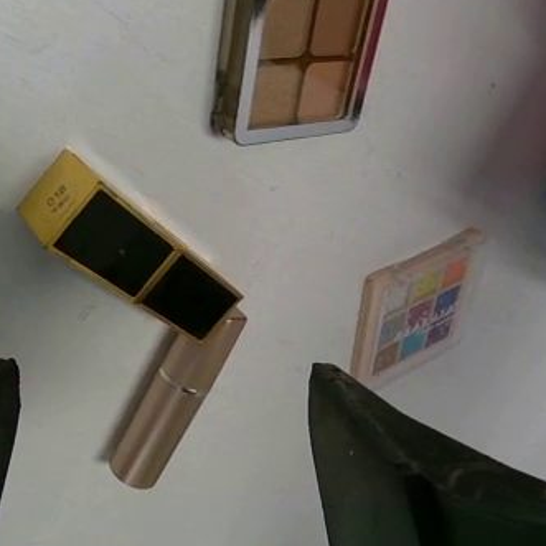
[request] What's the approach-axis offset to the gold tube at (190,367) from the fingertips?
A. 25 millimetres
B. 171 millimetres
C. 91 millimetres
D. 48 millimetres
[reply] D
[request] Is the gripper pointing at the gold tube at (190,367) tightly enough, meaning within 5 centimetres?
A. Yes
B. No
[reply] B
